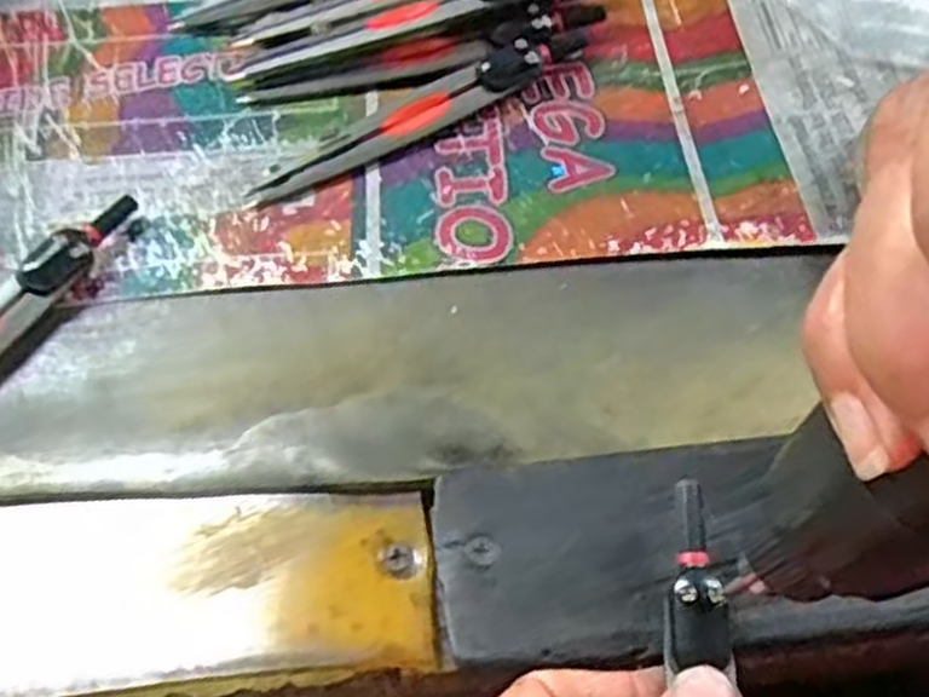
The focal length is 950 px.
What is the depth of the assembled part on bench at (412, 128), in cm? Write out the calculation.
Edges: (247, 200), (584, 33)
Actual size ≈ 12.6 cm
Size in the image = sqrt((584 - 247)^2 + (200 - 33)^2) = 376 px
Distance from the camera = focal length * actual size / size in the image = 950 * 12.6 / 376 = 31.8 cm
